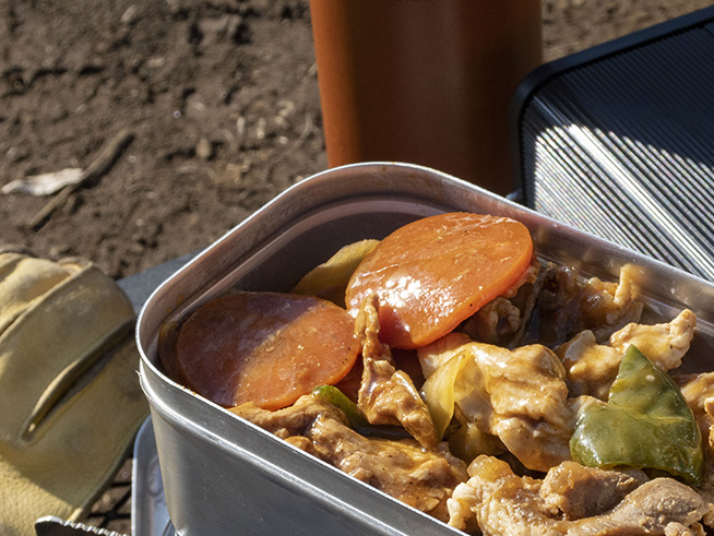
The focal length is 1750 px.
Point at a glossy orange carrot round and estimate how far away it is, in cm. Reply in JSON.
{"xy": [265, 347], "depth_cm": 38.8}
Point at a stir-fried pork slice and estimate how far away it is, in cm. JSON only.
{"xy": [548, 533], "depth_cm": 33.9}
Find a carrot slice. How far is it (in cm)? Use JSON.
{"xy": [439, 273], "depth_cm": 38.5}
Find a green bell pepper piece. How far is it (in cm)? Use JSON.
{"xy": [640, 424], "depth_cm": 35.6}
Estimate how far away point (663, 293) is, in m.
0.381
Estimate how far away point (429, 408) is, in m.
0.378
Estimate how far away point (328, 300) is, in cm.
40.7
